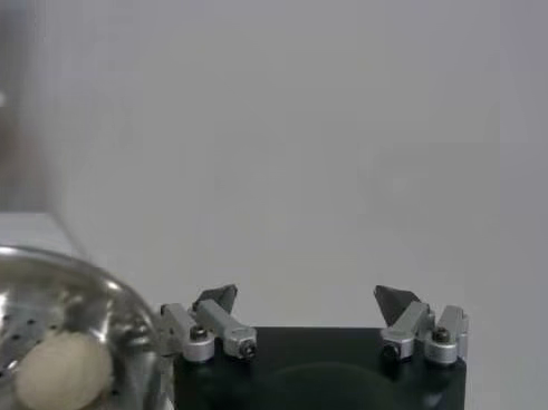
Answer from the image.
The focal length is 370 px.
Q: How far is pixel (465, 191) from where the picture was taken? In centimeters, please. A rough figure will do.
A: 33 centimeters
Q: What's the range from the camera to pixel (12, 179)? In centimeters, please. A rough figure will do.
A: 100 centimeters
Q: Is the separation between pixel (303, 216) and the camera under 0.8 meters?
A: yes
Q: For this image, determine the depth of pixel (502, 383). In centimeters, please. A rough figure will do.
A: 31 centimeters
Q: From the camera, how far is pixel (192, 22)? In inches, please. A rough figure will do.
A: 22 inches
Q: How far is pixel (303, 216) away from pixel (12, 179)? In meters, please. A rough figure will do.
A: 0.92 meters
